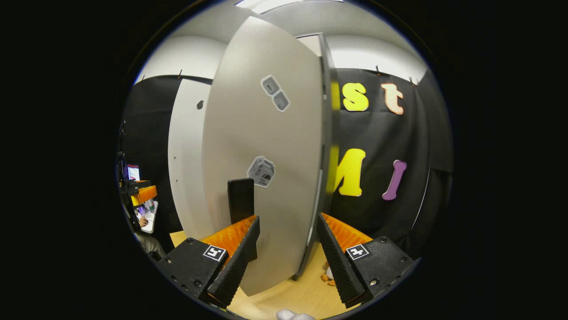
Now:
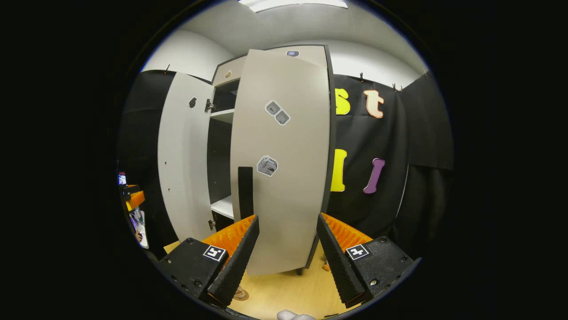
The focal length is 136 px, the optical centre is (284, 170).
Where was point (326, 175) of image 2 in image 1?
[317, 175]
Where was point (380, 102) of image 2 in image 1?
[399, 96]
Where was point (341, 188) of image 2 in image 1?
[358, 193]
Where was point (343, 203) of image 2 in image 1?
[358, 210]
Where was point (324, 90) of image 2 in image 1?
[315, 78]
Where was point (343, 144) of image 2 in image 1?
[361, 143]
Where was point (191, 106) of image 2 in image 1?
[198, 108]
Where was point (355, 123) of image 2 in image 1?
[374, 120]
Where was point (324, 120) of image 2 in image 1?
[314, 111]
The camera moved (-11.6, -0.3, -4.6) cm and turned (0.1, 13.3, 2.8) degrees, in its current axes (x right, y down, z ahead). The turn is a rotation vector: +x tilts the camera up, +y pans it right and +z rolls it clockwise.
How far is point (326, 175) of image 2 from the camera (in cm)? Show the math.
Match in image 1: (317, 175)
Lens distortion: small
With the camera's turn undone = (317, 175) rotated by (-0.1, -13.3, -2.8) degrees = (285, 174)
Parallax in x = 285 - 326 = -41 px
Pixels from centre = 285 - 284 = 1 px
Depth = (focal length * move right - pixels from centre * move ahead) / parallax = (136 * (-11.6) - 1 * (-4.6)) / (-41) = (-1577.6 - (-4.6)) / (-41) = -1573 / (-41) = 38.4 cm
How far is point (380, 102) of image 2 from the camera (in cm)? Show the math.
Match in image 1: (399, 96)
Lens distortion: too large to triangulate
Estimated depth ~ 70.5 cm
